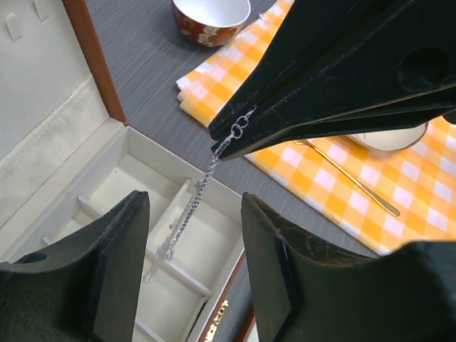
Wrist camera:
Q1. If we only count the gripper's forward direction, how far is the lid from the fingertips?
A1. 4.4 in

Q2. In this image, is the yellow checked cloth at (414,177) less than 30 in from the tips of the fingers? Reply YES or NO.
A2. YES

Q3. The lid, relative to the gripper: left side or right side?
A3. Left

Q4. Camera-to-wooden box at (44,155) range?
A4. 10.5 in

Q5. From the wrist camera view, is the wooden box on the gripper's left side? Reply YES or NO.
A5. YES

